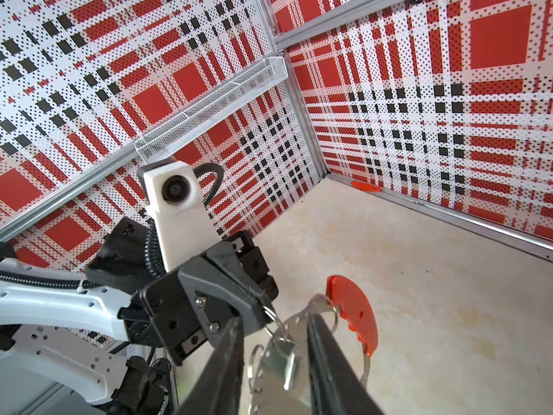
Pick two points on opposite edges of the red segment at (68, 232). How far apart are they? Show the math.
Physical span ≈ 6.8 cm
Opposite edges: (58, 243), (77, 223)
Span in the image = √((77 - 58)² + (243 - 223)²) = 28 px
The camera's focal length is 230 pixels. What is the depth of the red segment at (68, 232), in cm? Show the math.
Depth = focal length × physical span / span in the image = 230 × 6.8 / 28 = 55.9 cm
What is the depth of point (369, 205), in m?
0.69
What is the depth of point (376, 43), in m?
0.49
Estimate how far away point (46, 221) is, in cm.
58.4
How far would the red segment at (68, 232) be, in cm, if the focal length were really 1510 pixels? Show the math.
Depth = focal length × physical span / span in the image = 1510 × 6.8 / 28 = 366.7 cm
